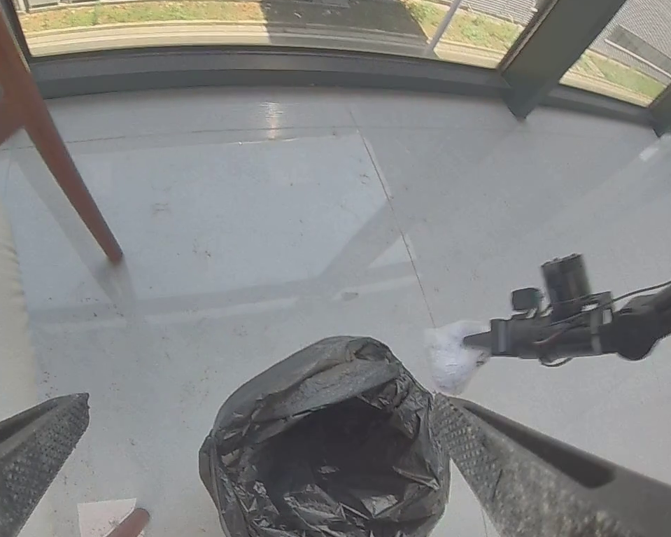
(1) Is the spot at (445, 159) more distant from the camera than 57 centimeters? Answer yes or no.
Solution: yes
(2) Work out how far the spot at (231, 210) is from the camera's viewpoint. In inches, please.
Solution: 26.0 inches
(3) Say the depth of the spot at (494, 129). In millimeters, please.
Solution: 1064 millimeters
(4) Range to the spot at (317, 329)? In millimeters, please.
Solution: 647 millimeters
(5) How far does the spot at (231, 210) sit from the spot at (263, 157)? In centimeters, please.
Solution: 14.9 centimeters
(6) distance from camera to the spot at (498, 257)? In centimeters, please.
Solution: 86.8 centimeters
